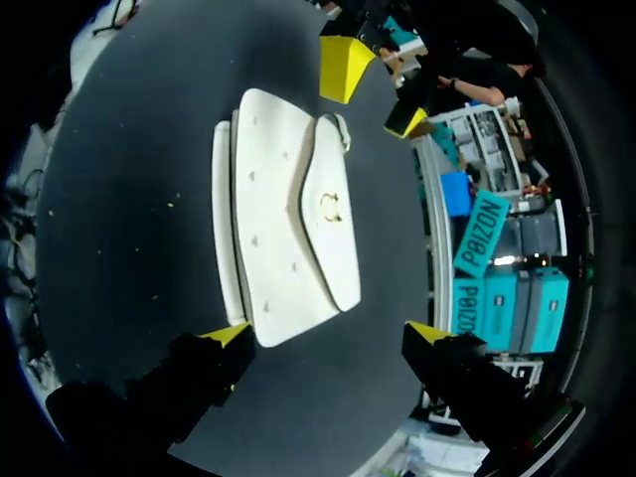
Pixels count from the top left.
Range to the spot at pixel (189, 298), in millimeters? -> 141 mm
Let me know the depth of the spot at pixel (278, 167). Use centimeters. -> 15.2 cm
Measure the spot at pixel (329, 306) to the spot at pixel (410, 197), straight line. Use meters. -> 0.391 m
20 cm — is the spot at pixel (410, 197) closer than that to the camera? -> no
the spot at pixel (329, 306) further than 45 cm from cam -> no
